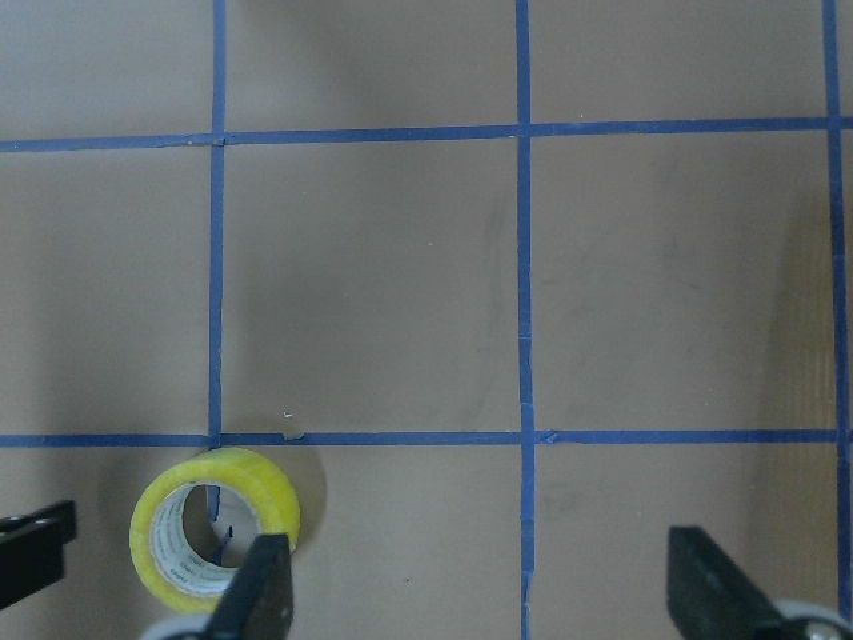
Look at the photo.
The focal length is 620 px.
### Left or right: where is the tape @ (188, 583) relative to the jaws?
left

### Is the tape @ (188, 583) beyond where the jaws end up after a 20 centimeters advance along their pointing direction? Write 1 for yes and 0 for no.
1

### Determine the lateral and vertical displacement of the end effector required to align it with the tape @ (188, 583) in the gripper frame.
left by 18.6 centimeters and down by 15.8 centimeters

